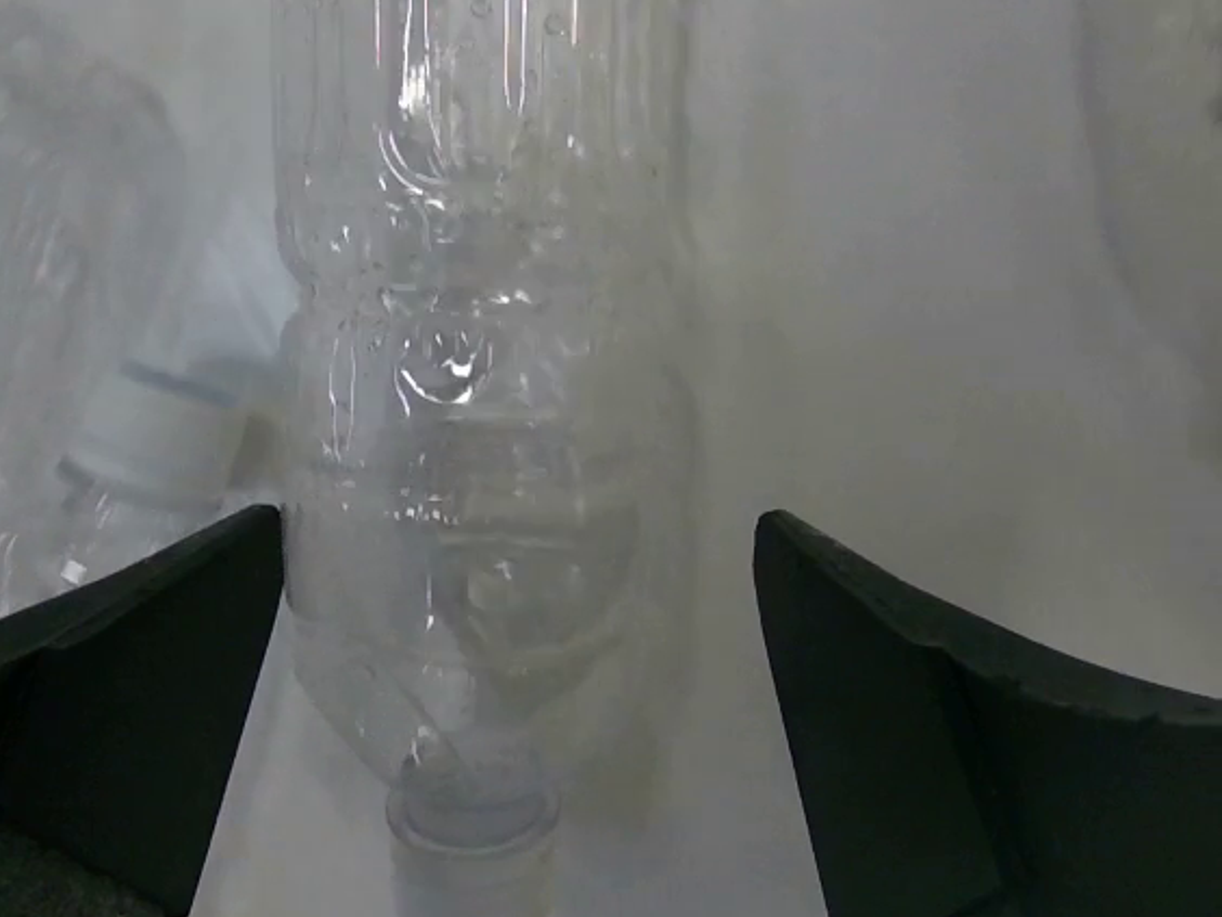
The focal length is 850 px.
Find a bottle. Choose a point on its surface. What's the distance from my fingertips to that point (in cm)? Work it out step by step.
Where the fingertips would meet: at (514, 528), depth ≈ 14.9 cm
Bottle: at (477, 66), depth ≈ 16.4 cm
Forward = object depth − fingertip depth = 16.4 − 14.9 = 1.5 cm
Right of the fingertips ≈ -0.8 cm
Down from the fingertips ≈ -8.7 cm
Straight-line distance = √(forward² + right² + down²) = √(1.5² + (-0.8)² + (-8.7)²) = 8.9 cm
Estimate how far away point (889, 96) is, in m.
0.16
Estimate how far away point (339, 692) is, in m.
0.17
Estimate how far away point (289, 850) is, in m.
0.20
